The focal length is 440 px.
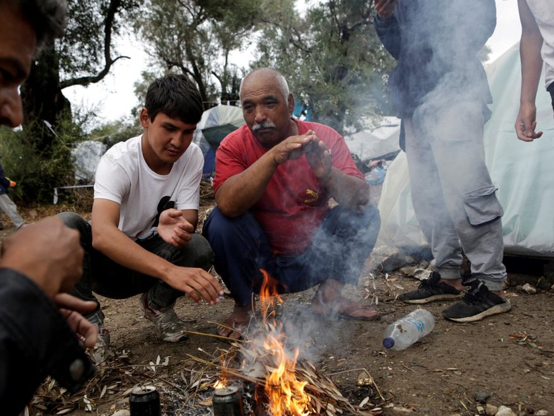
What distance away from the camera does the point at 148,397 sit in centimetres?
188

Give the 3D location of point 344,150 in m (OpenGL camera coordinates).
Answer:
(0.54, 0.46, -3.55)

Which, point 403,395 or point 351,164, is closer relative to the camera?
point 403,395

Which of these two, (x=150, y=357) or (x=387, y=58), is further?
(x=387, y=58)

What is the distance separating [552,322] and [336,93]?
733 centimetres

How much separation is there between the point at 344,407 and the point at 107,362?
161 cm

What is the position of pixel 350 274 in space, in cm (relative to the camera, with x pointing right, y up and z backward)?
(58, -53, -357)

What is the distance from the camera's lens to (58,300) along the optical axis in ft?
4.37

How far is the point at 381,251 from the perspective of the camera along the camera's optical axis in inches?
203

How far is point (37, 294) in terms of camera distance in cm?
103

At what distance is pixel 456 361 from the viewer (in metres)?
2.65

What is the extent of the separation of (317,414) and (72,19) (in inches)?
581

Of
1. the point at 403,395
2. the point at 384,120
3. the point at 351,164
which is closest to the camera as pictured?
the point at 403,395

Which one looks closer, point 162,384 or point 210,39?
point 162,384

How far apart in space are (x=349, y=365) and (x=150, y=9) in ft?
59.1

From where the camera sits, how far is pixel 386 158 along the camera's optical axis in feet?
41.3

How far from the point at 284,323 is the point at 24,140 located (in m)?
10.4

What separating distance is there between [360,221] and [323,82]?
6.82m

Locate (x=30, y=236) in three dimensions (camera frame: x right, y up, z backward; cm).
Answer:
(-62, -7, -110)

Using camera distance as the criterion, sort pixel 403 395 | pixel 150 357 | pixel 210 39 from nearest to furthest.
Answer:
1. pixel 403 395
2. pixel 150 357
3. pixel 210 39

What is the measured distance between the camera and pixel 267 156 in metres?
3.00

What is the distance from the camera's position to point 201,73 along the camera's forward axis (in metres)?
21.1

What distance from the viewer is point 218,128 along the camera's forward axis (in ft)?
37.1
